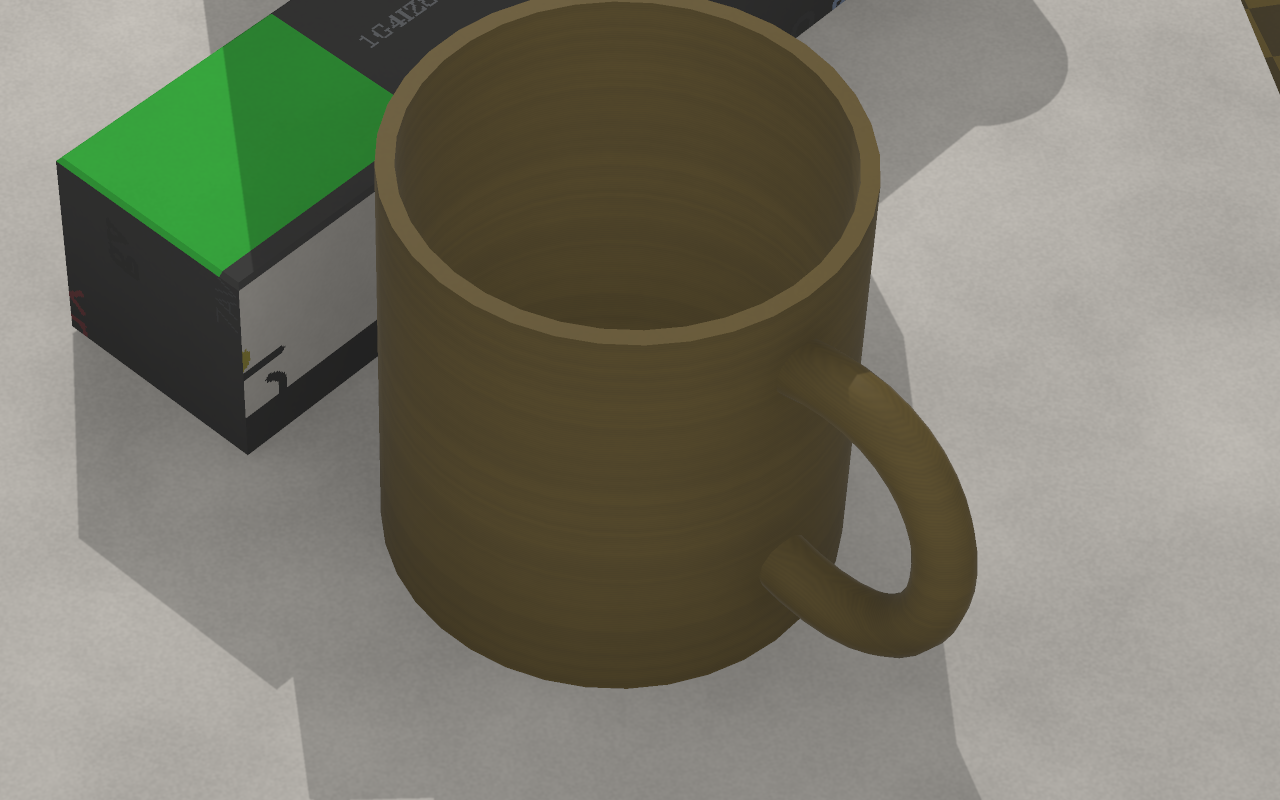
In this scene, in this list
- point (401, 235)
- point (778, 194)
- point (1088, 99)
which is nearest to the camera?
point (401, 235)

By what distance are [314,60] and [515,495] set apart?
0.338ft

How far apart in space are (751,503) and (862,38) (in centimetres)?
15.5

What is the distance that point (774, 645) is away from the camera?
0.661 m

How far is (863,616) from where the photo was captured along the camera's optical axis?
63.0 centimetres

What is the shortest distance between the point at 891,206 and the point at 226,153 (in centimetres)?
12.6

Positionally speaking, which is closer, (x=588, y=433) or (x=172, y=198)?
(x=588, y=433)

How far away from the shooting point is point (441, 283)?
60.1 centimetres

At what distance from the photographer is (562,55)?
0.650 m

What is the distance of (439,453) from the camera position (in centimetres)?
62.9

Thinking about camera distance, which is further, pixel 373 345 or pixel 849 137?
pixel 373 345

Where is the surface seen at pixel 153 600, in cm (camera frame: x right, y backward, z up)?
(-7.9, -66.2, -3.2)

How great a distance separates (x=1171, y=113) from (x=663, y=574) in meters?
0.167

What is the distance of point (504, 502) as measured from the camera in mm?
626

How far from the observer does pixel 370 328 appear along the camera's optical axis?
27.24 inches

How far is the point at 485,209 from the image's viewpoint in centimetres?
66.6

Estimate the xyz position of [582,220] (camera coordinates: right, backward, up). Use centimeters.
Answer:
(-1.0, -67.8, 3.0)
